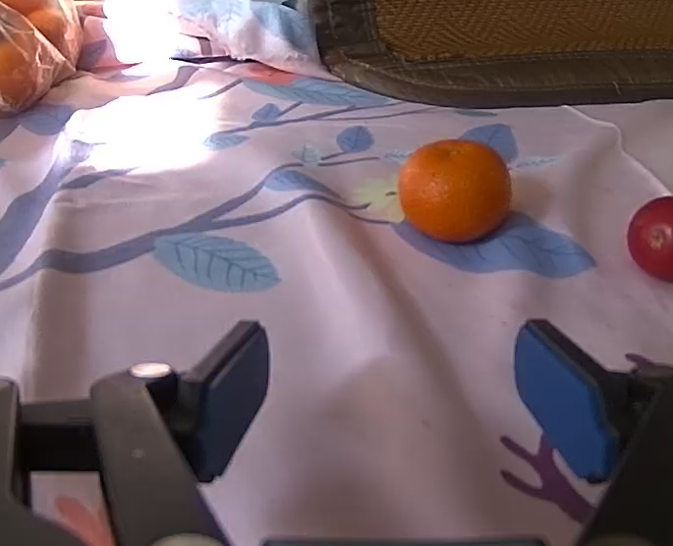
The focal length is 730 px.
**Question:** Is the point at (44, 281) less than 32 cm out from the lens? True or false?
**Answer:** True.

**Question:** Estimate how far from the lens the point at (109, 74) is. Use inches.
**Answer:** 14.2 in.

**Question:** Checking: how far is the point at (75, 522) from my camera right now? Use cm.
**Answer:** 14.3 cm.

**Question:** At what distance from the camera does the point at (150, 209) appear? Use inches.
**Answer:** 9.8 in.

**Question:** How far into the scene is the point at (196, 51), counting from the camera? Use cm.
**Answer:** 37.5 cm.

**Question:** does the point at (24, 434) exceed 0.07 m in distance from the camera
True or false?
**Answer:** True.

